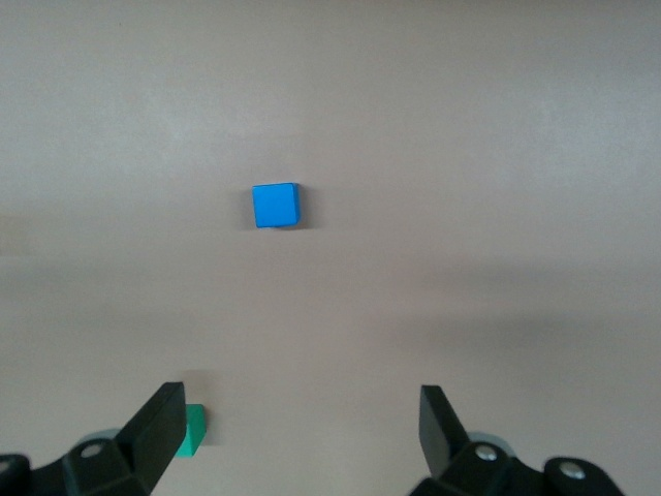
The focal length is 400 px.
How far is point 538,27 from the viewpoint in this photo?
1.563 feet

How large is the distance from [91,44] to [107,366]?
0.429 metres

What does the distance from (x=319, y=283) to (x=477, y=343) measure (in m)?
0.232

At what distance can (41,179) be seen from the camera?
1.714 feet

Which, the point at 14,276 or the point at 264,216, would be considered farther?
the point at 14,276

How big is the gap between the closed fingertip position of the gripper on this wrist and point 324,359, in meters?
0.404

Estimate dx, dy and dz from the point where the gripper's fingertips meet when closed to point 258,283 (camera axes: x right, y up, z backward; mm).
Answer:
(-90, 14, -377)

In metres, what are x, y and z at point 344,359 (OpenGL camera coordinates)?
(0.016, -0.152, -0.556)

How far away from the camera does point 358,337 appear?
55.0 centimetres

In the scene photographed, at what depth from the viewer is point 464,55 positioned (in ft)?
1.589

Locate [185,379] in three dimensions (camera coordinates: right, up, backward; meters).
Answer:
(-0.211, -0.186, -0.568)

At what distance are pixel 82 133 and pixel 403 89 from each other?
0.414 metres

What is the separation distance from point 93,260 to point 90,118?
187 millimetres

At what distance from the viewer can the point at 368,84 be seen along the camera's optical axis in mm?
493

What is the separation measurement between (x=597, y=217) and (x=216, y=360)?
54.6 centimetres

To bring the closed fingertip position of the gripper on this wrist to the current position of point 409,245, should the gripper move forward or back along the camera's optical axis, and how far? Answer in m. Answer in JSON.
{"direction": "forward", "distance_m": 0.363}

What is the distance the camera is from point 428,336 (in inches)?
21.55

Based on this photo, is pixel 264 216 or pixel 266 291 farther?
pixel 266 291

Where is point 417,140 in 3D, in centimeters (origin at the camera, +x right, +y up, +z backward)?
(10.7, 13.8, -50.3)

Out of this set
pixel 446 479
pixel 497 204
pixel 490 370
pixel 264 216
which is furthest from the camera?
pixel 490 370

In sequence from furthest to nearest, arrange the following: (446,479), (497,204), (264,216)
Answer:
(497,204) → (264,216) → (446,479)

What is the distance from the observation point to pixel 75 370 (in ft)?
1.869

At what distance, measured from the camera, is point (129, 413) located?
580mm

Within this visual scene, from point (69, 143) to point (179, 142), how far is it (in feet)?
0.473

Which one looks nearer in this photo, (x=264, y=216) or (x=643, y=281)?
(x=264, y=216)

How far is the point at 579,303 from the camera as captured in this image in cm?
53.4

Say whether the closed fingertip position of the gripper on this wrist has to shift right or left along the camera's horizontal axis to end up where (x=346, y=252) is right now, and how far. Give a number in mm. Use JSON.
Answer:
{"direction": "right", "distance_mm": 28}
